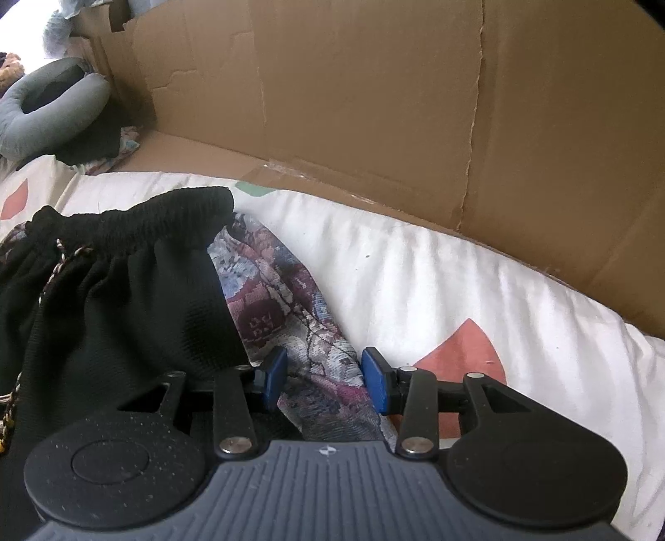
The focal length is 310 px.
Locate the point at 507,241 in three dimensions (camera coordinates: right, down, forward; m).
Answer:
(0.129, -0.030, 0.198)

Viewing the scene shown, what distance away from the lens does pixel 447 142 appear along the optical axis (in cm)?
17.5

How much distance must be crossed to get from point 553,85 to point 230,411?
0.190m

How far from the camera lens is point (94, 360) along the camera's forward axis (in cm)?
13.7

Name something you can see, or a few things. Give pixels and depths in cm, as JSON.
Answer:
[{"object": "white sheet", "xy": [457, 283], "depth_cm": 17.8}]

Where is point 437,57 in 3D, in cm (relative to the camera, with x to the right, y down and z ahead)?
(6.1, -12.8, 13.3)

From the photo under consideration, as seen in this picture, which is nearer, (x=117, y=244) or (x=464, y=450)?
(x=464, y=450)

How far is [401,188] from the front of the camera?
231mm

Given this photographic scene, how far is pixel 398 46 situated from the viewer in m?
0.143

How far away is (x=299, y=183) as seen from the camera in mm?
278

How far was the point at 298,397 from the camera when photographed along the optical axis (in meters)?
0.114

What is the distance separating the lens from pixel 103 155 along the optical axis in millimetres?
356

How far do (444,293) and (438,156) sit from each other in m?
0.093

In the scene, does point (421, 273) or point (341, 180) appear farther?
point (341, 180)

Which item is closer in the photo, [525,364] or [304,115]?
[525,364]

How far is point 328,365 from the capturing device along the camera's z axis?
0.415ft

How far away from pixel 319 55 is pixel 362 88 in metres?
0.044

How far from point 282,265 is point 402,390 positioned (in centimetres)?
9.1
